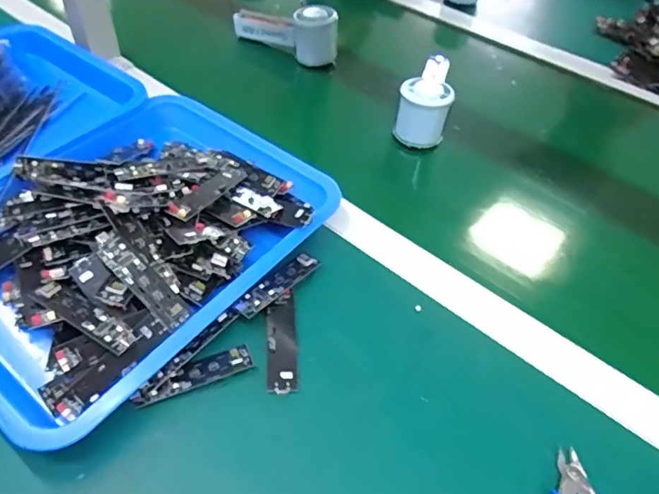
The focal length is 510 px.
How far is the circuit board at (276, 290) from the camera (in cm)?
43.3
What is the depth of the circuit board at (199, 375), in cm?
38.5
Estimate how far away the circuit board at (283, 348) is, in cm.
40.6
